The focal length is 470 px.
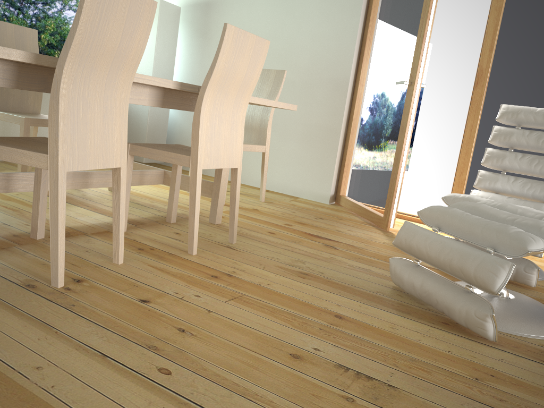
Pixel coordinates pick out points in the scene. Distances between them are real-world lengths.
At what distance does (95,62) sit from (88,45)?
0.08 meters

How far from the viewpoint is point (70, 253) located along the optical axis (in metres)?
1.91

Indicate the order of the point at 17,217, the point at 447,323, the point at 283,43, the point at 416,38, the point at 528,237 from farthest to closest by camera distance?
1. the point at 283,43
2. the point at 416,38
3. the point at 17,217
4. the point at 447,323
5. the point at 528,237

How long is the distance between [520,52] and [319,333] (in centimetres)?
282

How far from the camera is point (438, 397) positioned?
49.3 inches

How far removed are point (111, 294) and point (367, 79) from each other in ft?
9.24

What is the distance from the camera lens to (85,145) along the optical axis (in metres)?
1.62

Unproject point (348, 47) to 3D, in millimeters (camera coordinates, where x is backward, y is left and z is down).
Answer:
(-3831, -620, -1162)

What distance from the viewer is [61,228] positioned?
156cm

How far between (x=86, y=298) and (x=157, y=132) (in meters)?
3.20

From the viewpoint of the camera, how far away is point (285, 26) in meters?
4.11

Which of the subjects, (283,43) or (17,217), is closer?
(17,217)

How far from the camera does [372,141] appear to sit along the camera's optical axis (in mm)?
3563

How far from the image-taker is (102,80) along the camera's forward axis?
1646 mm

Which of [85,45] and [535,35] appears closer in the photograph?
[85,45]

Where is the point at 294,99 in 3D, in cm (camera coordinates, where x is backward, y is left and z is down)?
(-410, -20, -79)

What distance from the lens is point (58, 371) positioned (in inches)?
44.0

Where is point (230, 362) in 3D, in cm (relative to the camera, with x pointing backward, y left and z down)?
(-127, 11, 47)

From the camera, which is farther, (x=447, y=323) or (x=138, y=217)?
(x=138, y=217)

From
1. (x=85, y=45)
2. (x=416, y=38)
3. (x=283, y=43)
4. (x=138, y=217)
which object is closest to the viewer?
(x=85, y=45)

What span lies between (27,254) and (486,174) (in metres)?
2.65

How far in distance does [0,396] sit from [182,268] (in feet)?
3.16

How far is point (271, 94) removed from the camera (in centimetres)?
357
